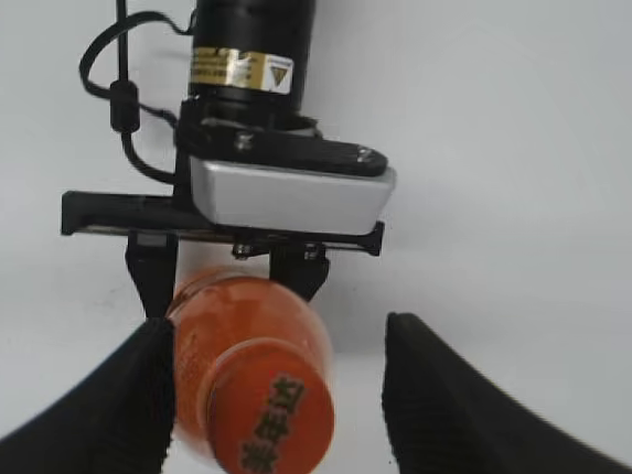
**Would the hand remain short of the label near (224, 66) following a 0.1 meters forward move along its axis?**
yep

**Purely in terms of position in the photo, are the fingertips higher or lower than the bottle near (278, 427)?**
higher

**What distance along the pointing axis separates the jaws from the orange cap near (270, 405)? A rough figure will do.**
2 centimeters

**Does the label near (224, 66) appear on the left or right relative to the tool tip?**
left

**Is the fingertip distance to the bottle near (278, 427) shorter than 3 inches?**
yep

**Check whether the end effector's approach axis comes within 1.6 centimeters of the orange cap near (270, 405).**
nope

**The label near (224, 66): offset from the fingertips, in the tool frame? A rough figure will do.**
left by 3 centimeters, up by 4 centimeters, forward by 21 centimeters

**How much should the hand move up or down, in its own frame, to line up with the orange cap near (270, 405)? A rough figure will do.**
down by 3 centimeters

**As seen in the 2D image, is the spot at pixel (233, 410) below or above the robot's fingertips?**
below

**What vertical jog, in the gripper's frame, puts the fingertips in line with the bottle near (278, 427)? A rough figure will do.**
down by 4 centimeters

